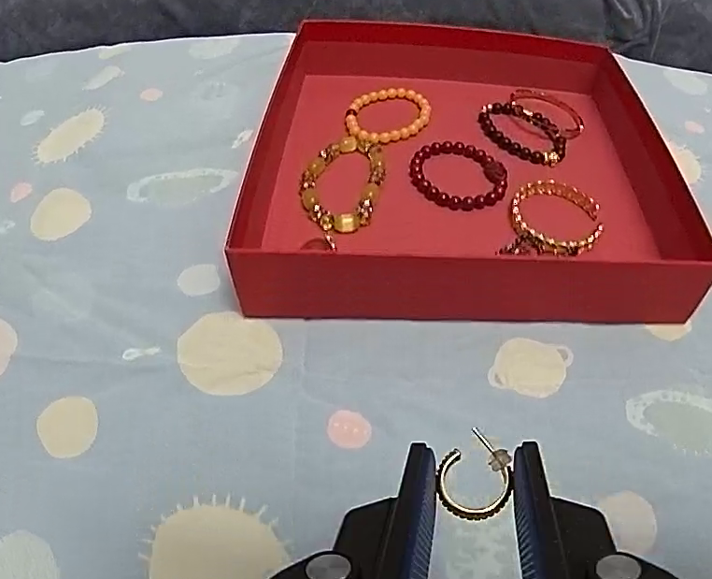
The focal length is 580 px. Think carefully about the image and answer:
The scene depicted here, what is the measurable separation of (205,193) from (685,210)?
286 millimetres

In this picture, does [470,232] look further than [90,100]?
No

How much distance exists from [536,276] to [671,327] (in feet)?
0.313

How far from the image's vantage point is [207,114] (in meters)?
0.405

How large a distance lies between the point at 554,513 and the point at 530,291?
7.26 inches

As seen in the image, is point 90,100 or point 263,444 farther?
point 90,100

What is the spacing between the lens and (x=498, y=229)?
326 millimetres

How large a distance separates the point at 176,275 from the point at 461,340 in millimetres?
157

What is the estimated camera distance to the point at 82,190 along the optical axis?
355mm

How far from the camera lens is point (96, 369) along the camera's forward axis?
26.8 centimetres

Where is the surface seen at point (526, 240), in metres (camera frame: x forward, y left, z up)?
(0.312, -0.095, 0.028)

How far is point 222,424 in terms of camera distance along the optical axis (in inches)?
9.89

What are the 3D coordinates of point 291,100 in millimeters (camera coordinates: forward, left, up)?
(389, 48, 131)

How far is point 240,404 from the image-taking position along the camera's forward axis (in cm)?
25.7

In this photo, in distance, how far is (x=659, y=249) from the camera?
0.313 meters

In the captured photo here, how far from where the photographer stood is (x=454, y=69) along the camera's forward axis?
42.3 cm

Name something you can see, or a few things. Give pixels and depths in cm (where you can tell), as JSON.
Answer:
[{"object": "blue planet-print tablecloth", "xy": [98, 357], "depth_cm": 27.3}, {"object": "gold hoop earring", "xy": [472, 490]}, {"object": "red box", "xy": [472, 287], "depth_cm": 26.1}]

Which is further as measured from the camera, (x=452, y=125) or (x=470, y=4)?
(x=470, y=4)
